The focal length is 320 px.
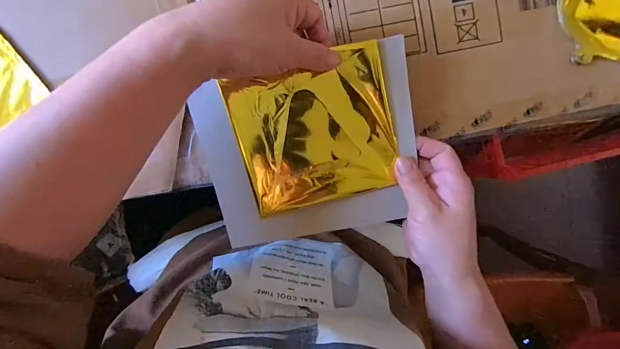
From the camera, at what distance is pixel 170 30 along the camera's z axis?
0.190m

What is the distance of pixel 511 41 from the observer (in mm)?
306

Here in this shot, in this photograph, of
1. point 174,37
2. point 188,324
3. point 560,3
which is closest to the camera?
point 174,37

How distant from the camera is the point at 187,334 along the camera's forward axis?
0.226 metres

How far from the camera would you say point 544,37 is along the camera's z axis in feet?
1.014

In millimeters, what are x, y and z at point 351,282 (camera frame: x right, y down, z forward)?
(46, 119, 353)

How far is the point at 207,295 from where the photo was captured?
0.277 metres

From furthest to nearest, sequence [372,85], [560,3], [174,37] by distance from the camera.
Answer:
[560,3] > [372,85] > [174,37]

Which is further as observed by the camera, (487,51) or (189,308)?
(487,51)

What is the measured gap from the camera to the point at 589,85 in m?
0.314

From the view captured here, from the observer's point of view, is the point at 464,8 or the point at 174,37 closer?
the point at 174,37

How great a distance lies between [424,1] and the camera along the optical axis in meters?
0.302

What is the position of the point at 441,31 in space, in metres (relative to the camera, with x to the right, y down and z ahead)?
(0.125, -0.136, 0.305)

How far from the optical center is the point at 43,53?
286 mm

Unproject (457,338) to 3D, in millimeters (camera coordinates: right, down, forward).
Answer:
(128, 143, 279)

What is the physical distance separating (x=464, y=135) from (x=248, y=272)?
10.12 inches

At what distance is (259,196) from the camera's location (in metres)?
0.292

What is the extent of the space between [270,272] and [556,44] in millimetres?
362

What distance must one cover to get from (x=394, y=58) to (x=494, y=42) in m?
0.114

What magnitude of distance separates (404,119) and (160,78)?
0.198 metres

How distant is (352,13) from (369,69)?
6.9cm

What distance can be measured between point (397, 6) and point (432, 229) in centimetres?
20.9

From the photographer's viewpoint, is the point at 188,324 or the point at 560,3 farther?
the point at 560,3
